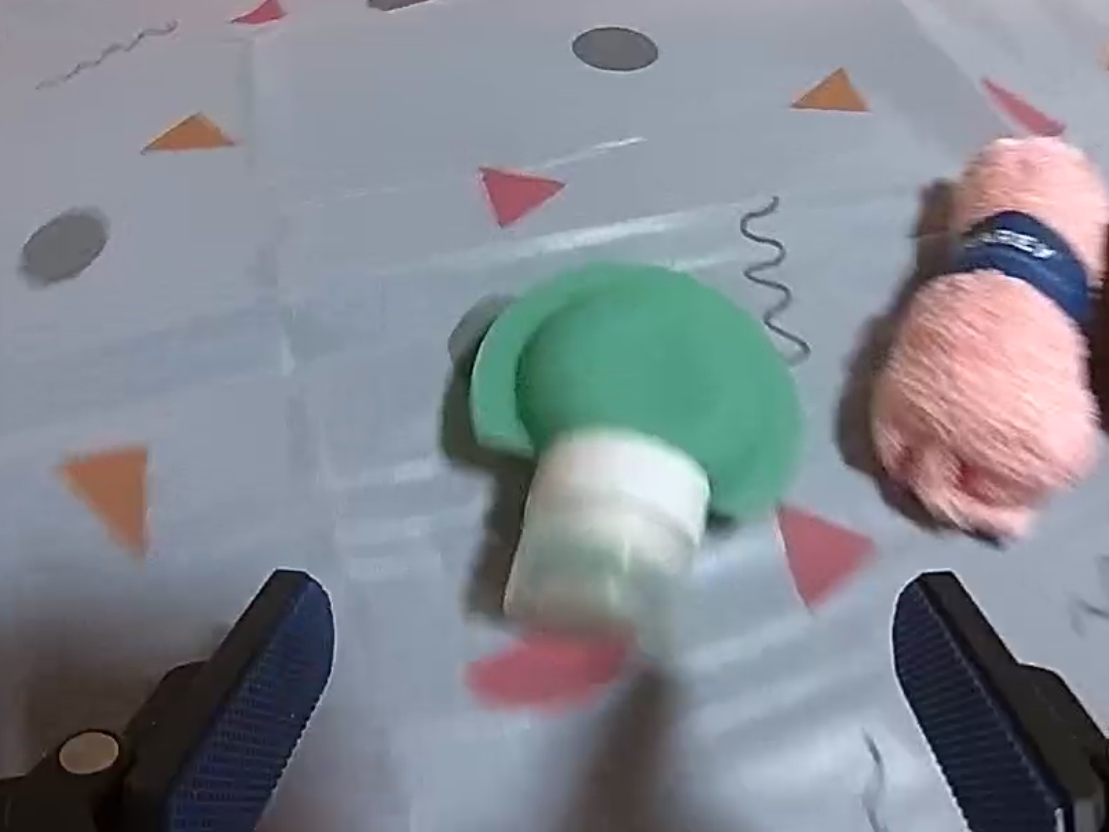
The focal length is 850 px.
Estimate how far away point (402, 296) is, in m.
0.219
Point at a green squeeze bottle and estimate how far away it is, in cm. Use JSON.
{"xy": [648, 400], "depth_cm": 17.1}
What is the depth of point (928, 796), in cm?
15.4
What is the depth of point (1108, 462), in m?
0.210
